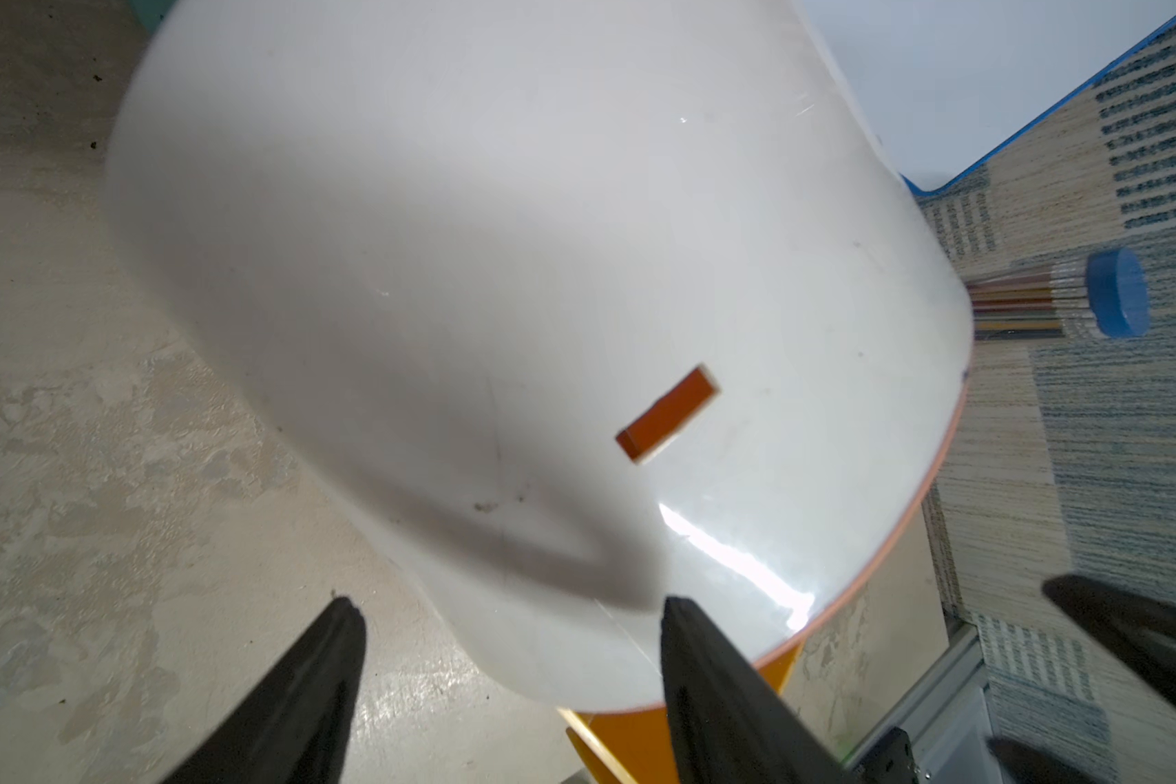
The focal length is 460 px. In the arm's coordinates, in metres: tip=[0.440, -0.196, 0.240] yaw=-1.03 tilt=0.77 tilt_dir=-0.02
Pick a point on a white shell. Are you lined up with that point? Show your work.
White shell: at (476, 191)
Where the gripper would land if lowered vertically: (359, 502)
Offset right in the picture ≈ -0.018 m, ignoring height (the point only appears right of the landing spot because of the viewpoint)
Offset up in the picture ≈ 0.075 m
Picture right, in the arm's axes = (cos(yaw), sin(yaw)) = (cos(-1.03), sin(-1.03)) = (0.515, -0.857)
Picture up, in the arm's axes = (-sin(yaw), cos(yaw)) = (0.857, 0.515)
Move = offset right × picture right + offset up × picture up = -0.018 × (0.515, -0.857) + 0.075 × (0.857, 0.515) = (0.055, 0.054) m
Target = tip + move = (0.440, -0.196) + (0.055, 0.054) = (0.495, -0.142) m
Length of the move = √(0.055² + 0.054²) = 0.077 m
Lined up (within 0.02 m)? 0.077 ≥ 0.02, so no
